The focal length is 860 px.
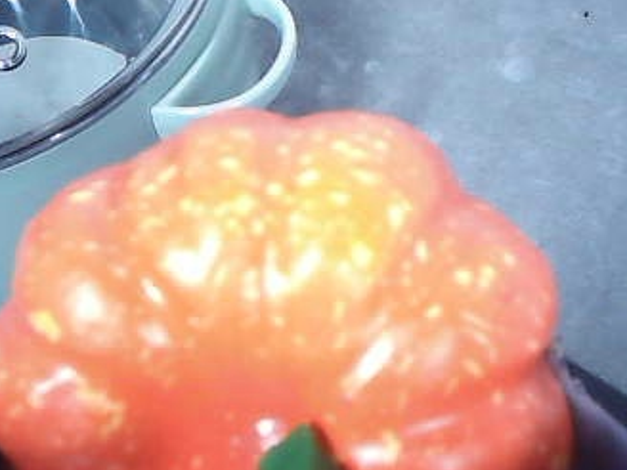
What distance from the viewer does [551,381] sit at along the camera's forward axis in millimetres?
111

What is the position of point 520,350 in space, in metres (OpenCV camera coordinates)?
(0.024, 0.013, 0.102)

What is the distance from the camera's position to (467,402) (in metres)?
0.10

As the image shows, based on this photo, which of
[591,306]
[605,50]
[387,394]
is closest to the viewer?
[387,394]

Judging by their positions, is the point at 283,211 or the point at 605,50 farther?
the point at 605,50

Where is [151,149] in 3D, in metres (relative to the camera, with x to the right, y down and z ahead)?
(-0.021, -0.011, 0.113)

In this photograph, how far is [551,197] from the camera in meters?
0.43

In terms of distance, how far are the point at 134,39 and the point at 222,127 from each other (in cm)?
35.9

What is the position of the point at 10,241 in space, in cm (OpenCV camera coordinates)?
(-11.3, 0.3, 31.7)

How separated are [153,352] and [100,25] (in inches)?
15.27

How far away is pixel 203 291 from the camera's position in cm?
9.9

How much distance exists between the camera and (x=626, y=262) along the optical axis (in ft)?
1.35

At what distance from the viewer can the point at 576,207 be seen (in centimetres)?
42.6

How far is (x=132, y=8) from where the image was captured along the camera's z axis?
44.5cm

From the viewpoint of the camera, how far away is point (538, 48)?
477 mm

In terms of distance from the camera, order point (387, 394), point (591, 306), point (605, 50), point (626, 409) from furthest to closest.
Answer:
point (605, 50) > point (591, 306) > point (626, 409) > point (387, 394)

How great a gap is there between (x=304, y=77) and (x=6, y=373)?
385 mm

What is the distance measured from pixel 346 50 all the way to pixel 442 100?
0.204ft

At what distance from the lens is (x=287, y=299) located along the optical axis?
0.10m

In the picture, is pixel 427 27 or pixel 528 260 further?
pixel 427 27

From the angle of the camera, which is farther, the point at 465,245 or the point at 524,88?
the point at 524,88

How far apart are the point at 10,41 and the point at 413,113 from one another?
222 mm
